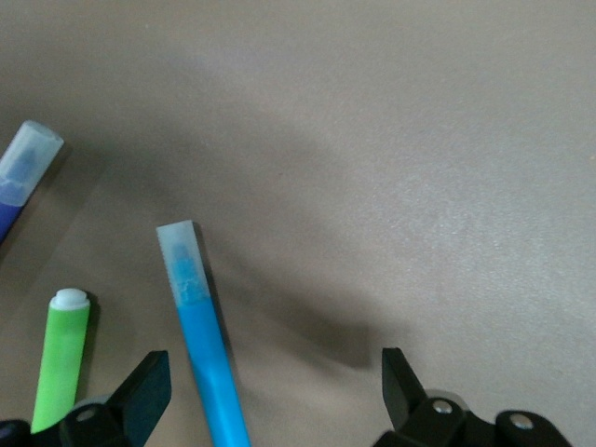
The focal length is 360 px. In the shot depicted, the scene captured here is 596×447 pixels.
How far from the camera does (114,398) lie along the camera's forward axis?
0.114m

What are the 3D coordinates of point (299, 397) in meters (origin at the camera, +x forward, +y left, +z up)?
(0.162, 0.000, -0.078)

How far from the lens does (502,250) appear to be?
15.2 cm

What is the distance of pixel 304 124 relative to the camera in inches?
6.00

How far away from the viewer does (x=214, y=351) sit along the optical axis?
0.152m

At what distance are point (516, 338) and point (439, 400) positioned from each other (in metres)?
0.072

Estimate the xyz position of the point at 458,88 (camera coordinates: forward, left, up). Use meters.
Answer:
(0.148, -0.065, 0.057)

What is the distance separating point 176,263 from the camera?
0.150m

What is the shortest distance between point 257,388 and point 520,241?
0.131 meters

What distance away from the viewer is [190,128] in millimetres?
155

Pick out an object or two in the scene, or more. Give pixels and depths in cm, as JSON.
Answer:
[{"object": "blue marker", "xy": [205, 339], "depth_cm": 15.1}]

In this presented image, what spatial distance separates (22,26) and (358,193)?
0.534ft

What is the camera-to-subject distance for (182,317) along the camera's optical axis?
0.494ft

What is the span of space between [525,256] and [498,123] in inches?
2.25

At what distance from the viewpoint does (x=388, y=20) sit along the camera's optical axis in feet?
0.483
